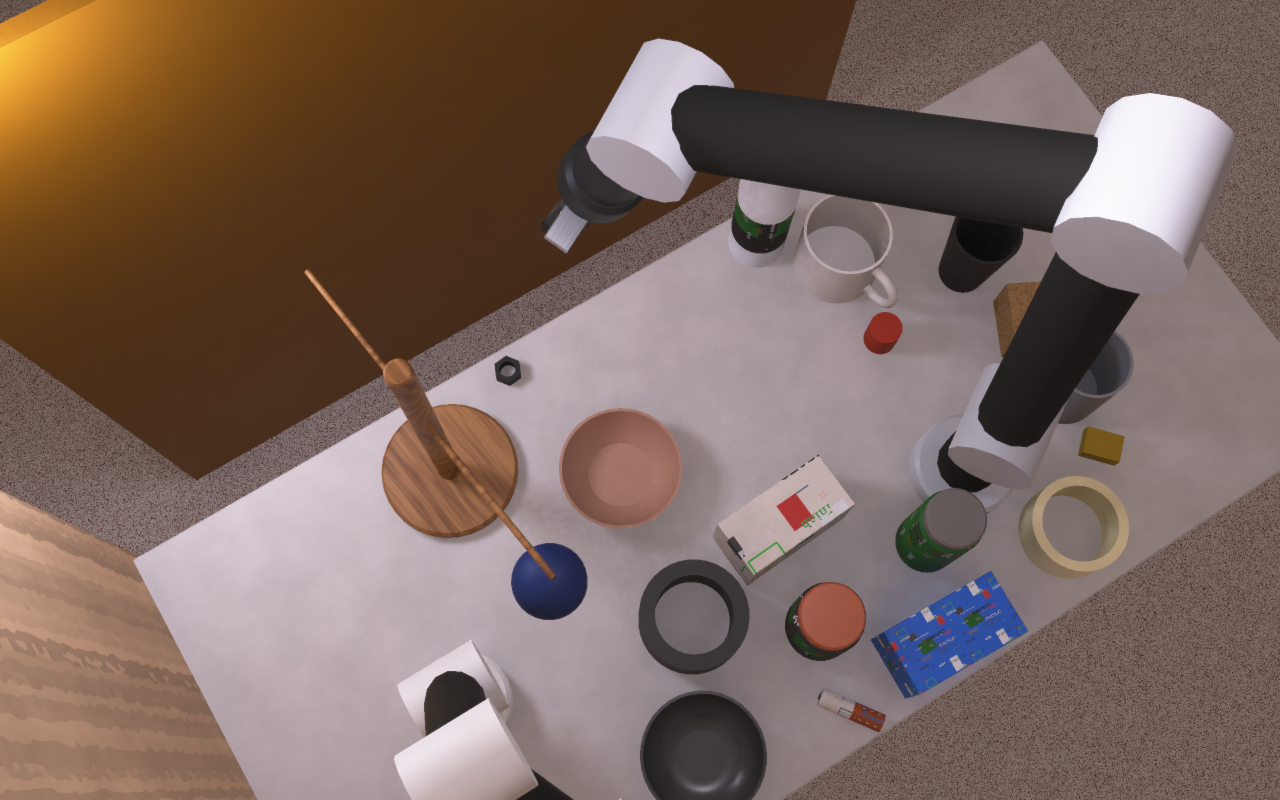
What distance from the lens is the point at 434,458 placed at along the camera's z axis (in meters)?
1.264

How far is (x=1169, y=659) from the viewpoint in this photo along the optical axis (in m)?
2.031

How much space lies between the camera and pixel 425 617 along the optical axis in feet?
4.356

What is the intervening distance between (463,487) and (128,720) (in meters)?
0.411

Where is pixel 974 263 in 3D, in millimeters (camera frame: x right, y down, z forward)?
(334, -136, 1333)

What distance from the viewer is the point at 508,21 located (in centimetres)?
143.6

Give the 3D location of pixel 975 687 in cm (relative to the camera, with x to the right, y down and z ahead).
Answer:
(50.6, 43.4, 201.5)

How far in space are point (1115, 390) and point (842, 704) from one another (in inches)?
15.94

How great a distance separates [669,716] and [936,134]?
2.227ft

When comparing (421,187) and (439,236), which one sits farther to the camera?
(439,236)

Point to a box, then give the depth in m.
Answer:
[949, 635], 1.262 m

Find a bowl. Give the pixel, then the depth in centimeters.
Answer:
(703, 749), 129.3 centimeters

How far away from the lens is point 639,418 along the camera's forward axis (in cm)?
135.8

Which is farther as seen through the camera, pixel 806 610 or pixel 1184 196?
pixel 806 610

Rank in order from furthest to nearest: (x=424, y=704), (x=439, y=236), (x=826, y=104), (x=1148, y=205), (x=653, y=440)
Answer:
1. (x=439, y=236)
2. (x=653, y=440)
3. (x=424, y=704)
4. (x=826, y=104)
5. (x=1148, y=205)

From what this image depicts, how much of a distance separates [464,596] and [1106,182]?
795mm

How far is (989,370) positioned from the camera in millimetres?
1205

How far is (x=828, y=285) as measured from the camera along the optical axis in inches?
54.43

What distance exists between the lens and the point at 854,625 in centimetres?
123.8
